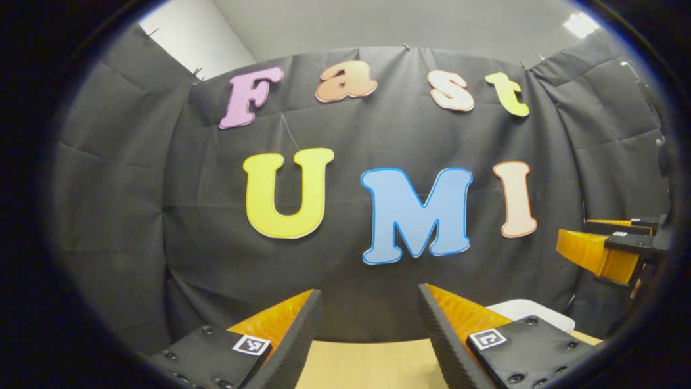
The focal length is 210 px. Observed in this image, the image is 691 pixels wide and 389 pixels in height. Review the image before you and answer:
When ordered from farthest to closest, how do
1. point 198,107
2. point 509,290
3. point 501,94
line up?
point 198,107 > point 501,94 > point 509,290

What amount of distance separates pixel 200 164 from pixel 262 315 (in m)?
0.778

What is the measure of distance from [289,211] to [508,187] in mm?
652

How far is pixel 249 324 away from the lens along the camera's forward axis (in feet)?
0.262

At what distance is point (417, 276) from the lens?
48.9 cm

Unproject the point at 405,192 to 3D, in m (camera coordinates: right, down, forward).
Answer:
(0.158, -0.005, 0.538)

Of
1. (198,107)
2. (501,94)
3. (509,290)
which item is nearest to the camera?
(509,290)

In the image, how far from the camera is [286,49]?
1190 mm

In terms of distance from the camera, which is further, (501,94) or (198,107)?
(198,107)

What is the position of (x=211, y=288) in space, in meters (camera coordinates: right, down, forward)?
(-0.499, 0.383, 0.585)

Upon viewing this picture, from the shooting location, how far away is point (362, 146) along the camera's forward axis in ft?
1.909

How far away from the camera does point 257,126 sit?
0.646 m

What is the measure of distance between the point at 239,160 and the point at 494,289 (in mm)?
925

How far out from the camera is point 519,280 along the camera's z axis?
0.436m

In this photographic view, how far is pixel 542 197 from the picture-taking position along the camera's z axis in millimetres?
456

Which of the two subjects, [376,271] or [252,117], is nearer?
[376,271]

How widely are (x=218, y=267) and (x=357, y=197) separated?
546 millimetres

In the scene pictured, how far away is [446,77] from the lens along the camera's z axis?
22.18 inches

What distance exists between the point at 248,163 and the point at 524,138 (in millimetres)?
907

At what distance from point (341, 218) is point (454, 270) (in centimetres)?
34.8

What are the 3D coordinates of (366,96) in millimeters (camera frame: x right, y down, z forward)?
(59, -349, 596)

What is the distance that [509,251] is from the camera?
46.5 cm

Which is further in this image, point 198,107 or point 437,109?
point 198,107
